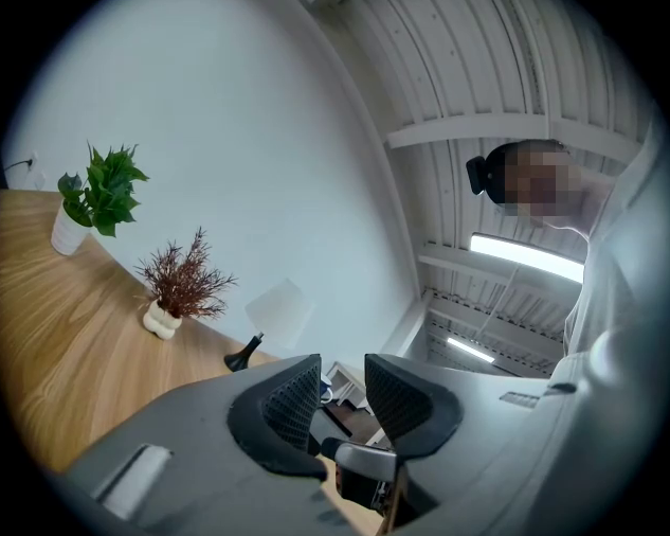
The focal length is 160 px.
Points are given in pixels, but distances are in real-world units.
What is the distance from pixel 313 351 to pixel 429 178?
2.41 m

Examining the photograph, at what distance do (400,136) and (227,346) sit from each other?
2023 mm

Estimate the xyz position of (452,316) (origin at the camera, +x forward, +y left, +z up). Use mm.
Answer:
(2594, -2255, -928)

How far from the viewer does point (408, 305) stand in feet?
8.64

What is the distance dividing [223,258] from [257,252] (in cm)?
22.0

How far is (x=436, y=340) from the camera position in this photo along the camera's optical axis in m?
3.50

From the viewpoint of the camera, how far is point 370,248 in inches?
67.12

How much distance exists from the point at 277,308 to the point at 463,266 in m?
2.33

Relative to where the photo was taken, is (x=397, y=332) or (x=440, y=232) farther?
(x=397, y=332)

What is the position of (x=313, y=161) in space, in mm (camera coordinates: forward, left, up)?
(1081, 162, 812)

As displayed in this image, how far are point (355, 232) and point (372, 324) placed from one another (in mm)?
1276

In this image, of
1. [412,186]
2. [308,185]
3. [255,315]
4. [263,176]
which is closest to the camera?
[255,315]

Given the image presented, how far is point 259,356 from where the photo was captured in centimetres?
65.4

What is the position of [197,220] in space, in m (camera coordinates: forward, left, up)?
(0.731, 0.788, 0.270)

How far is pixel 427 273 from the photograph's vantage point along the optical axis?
2.73 meters

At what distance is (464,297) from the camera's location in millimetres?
2492

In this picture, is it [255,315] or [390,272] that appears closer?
[255,315]

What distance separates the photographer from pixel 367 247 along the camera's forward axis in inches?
65.61

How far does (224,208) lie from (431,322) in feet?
14.34

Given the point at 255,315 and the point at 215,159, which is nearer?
the point at 255,315

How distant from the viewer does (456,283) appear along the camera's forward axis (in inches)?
95.13

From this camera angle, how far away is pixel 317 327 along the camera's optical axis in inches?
58.44

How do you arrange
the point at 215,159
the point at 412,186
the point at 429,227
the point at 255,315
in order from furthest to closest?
the point at 429,227 → the point at 412,186 → the point at 215,159 → the point at 255,315
